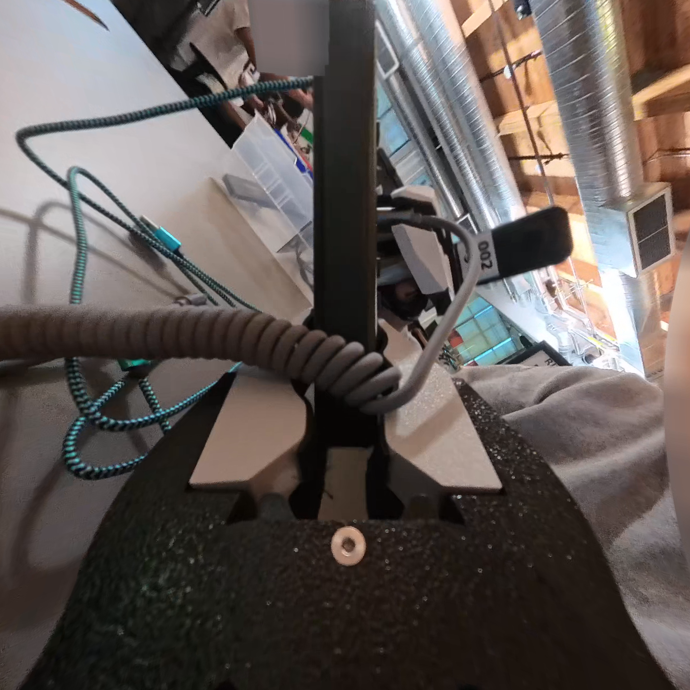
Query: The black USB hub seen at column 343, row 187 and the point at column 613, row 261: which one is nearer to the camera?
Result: black USB hub seen at column 343, row 187
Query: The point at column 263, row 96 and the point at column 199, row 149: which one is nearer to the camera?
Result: point at column 199, row 149
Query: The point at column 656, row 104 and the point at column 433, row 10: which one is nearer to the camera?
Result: point at column 656, row 104
